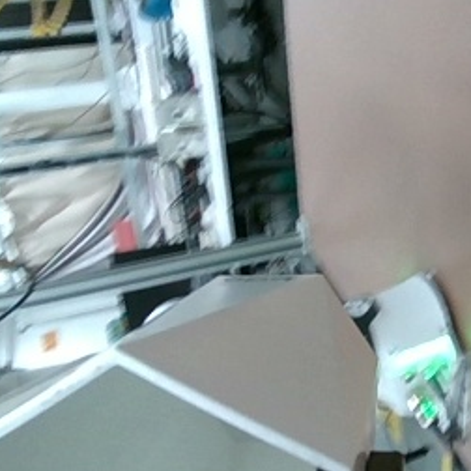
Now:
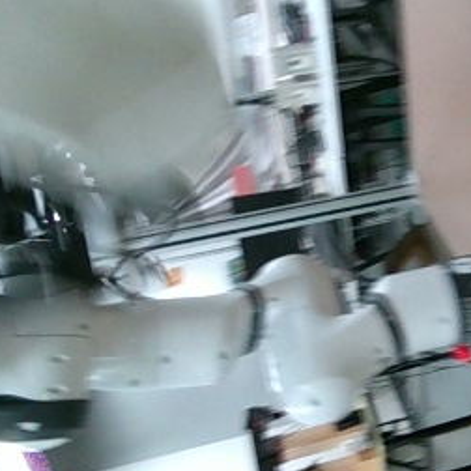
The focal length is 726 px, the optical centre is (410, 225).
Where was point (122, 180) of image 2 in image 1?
moved
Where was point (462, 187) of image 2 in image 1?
[352, 233]
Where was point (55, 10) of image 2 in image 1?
moved
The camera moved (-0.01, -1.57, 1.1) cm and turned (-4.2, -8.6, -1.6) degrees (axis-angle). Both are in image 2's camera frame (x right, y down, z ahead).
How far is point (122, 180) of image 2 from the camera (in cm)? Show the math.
In image 1: it moved, so can't triangulate
Depth ≈ 29.3 cm
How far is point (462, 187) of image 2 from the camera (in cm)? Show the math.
In image 1: (352, 233)
Lens distortion: small
Corrected for the turn = (352, 233) rotated by (4.2, 8.6, 1.6) degrees = (462, 180)
Parallax in y = 180 - 187 = -7 px, too small to triangulate
Depth ≈ 142.6 cm
